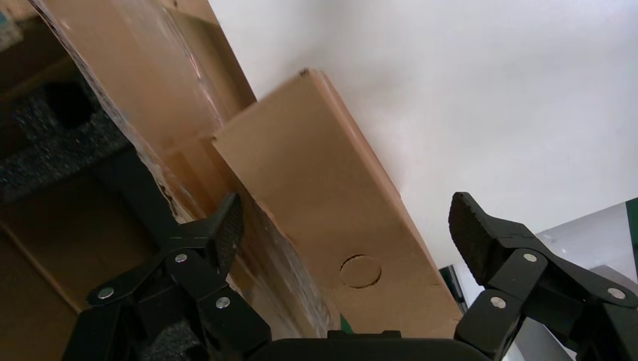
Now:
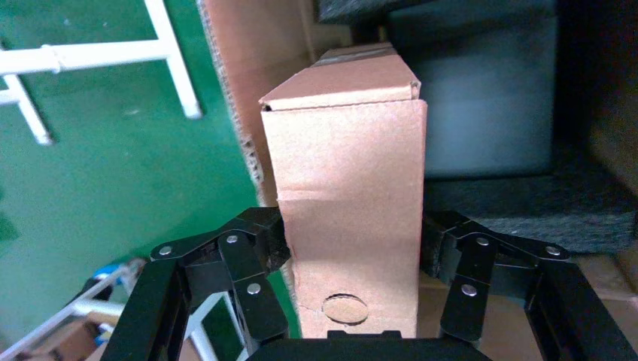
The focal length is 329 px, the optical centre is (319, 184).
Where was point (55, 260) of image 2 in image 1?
out of view
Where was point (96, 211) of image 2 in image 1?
out of view
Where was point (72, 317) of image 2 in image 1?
out of view
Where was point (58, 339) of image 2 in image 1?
out of view
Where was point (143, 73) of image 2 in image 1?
out of view
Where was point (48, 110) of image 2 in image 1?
out of view
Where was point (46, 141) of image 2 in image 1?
out of view
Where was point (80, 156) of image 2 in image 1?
out of view
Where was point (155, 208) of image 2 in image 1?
out of view
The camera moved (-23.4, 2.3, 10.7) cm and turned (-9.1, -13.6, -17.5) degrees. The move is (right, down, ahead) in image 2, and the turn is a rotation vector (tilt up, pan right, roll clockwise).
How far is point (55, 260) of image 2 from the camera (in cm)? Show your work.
Match in image 1: out of view, so can't triangulate
Estimated depth ≈ 150.8 cm
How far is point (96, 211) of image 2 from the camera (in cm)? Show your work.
Match in image 1: out of view, so can't triangulate
Estimated depth ≈ 123.0 cm
